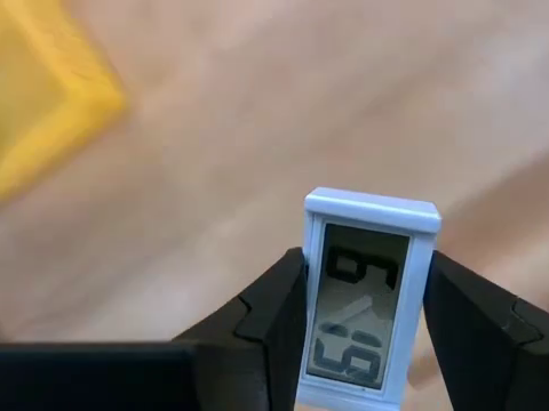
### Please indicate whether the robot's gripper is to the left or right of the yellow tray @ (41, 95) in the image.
Right

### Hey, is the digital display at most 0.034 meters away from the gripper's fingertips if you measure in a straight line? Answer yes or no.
Yes

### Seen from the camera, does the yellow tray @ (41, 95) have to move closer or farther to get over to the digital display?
Closer

